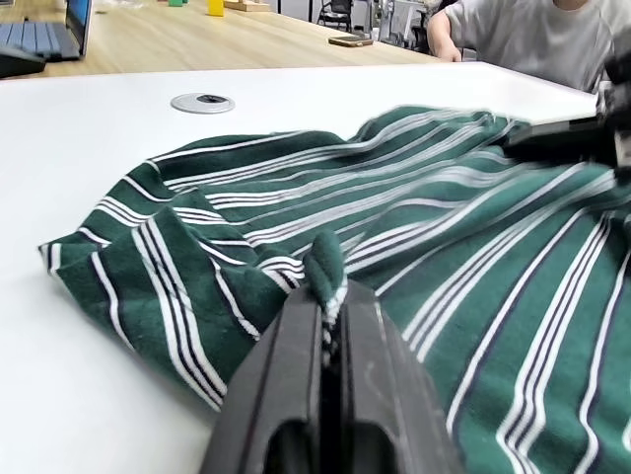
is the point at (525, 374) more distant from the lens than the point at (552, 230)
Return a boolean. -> false
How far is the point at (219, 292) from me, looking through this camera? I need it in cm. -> about 10.2 cm
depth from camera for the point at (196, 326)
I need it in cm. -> about 9.5 cm
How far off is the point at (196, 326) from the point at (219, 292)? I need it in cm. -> about 1.3 cm
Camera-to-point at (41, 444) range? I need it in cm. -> about 9.2 cm
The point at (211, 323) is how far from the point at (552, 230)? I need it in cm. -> about 18.8 cm
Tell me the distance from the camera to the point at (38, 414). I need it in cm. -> about 9.7 cm
